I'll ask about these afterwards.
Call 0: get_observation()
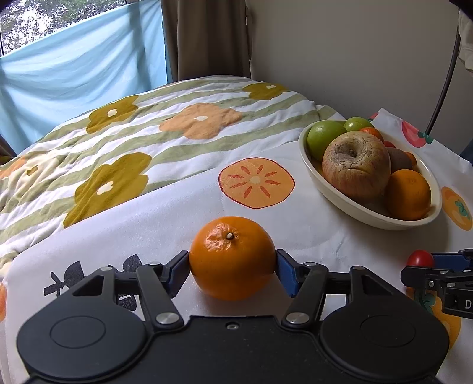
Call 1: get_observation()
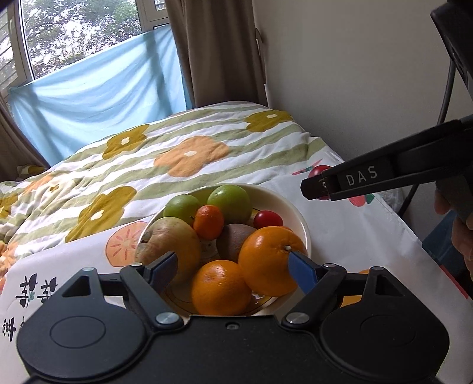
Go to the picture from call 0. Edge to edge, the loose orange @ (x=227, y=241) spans 5.4 centimetres.
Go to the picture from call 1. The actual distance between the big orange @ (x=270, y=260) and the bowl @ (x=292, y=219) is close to 10.1 centimetres.
